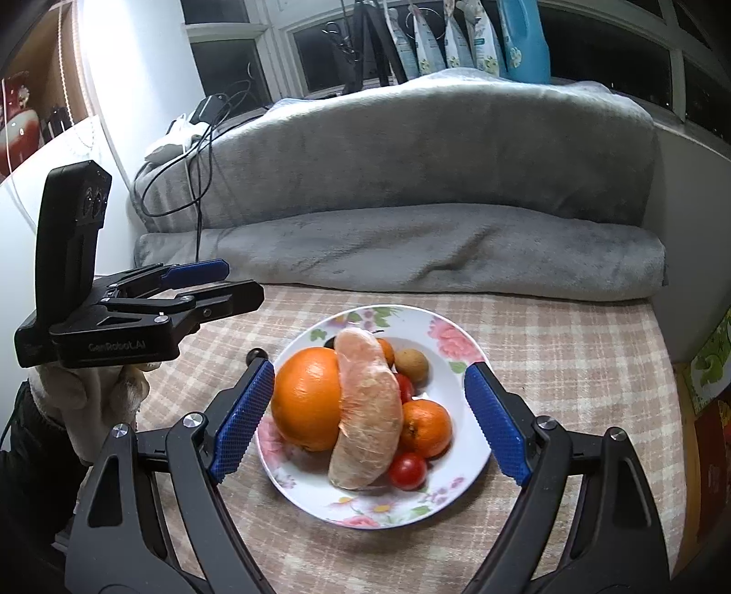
what depth is the flowered white plate at pixel [450, 341] at
[A] 10 cm
[B] 21 cm
B
Please tell me the depth of the brown kiwi-like fruit at pixel [411, 364] as seen from the camera.
[A] 7 cm
[B] 20 cm
[C] 4 cm
[D] 12 cm
B
Depth reading at the spot at pixel [283, 512]?
[A] 31 cm
[B] 15 cm
B
please estimate depth for the spot at pixel [537, 103]
[A] 27 cm
[B] 17 cm
B
Estimate the camera's range to the peeled pomelo wedge at pixel [368, 407].
[A] 9 cm
[B] 25 cm
[C] 15 cm
C
I'm trying to tell which is farther from the camera, the spot at pixel [251, 469] or the spot at pixel [211, 252].
[A] the spot at pixel [211, 252]
[B] the spot at pixel [251, 469]
A
